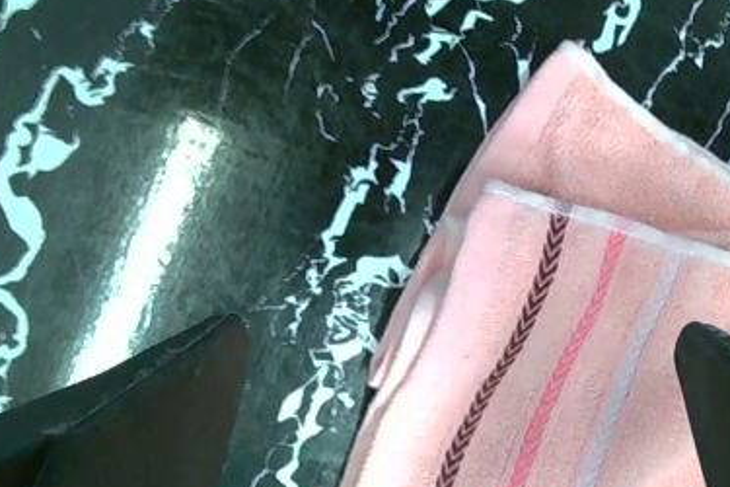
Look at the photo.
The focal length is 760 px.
What's the straight-line gap from fingertip to the towel located at <522, 441>? Roughly is fine. Spell it out.

eighteen centimetres

